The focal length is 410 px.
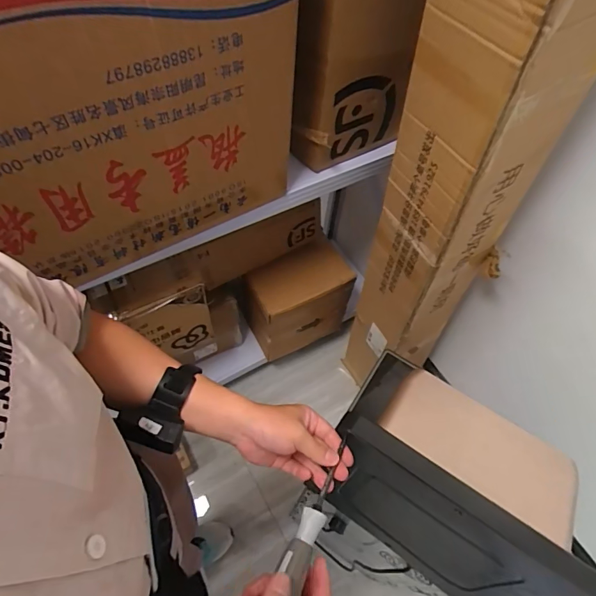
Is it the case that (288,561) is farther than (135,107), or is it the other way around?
(135,107)

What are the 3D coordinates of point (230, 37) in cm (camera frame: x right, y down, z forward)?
(-8.8, -34.1, 53.5)

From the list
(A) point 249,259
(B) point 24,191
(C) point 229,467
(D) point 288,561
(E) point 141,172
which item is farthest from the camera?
(C) point 229,467

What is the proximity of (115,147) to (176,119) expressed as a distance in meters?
0.093

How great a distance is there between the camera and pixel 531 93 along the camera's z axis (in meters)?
0.541

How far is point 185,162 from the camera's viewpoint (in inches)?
25.36

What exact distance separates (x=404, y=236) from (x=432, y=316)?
1.033 ft

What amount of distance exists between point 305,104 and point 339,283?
2.106 feet

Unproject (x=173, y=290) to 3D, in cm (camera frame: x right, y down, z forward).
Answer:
(-28.1, -1.7, 92.4)

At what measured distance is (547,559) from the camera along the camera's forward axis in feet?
1.463

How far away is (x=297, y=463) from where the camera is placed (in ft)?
1.624

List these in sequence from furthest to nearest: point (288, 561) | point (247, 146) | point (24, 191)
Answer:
point (247, 146) > point (24, 191) > point (288, 561)

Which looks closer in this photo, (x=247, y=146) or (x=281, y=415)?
(x=281, y=415)

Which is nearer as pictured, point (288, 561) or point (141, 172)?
point (288, 561)

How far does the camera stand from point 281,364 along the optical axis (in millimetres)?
1748

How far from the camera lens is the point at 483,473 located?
18.97 inches

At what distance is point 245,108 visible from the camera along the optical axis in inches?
25.09

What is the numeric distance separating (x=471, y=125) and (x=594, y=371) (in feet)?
3.105

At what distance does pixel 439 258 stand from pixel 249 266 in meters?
0.643

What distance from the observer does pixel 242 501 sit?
1402 mm

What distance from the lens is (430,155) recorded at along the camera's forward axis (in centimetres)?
71.9

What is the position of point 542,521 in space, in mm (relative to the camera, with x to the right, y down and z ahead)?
(282, 258, 470)

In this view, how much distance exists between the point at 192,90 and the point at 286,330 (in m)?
0.923
